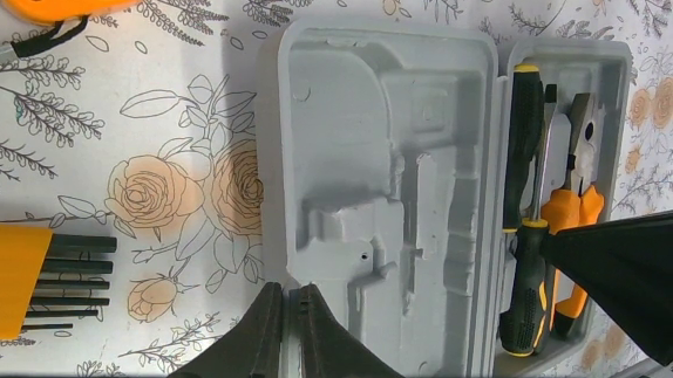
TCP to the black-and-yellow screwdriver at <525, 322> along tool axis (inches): 1.9
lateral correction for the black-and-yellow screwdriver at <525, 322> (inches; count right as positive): +5.3
